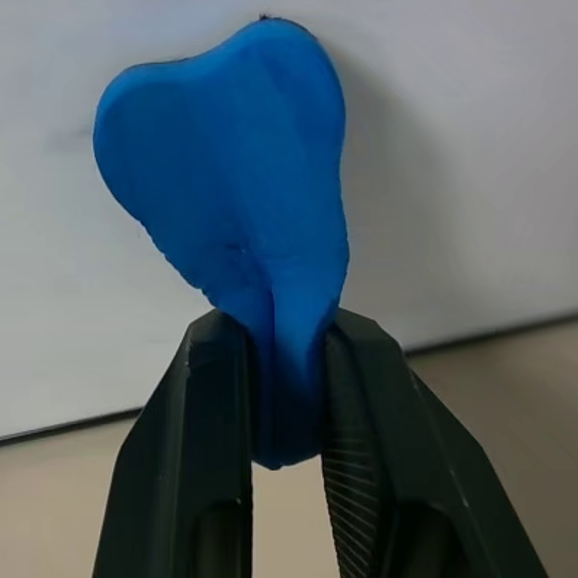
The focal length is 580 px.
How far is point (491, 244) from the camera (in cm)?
11.9
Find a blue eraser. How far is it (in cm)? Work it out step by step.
Position in the image: (218, 144)
Endpoints: (194, 56), (322, 404)
Size in pixels = sqrt((322 - 194)**2 + (404 - 56)**2) = 371 px
Real size ~ 5.4 cm
Depth = focal length * real size / size in pixels = 580 * 5.4 / 371 = 8.4 cm
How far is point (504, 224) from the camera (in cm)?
11.6
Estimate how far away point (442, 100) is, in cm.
9.4
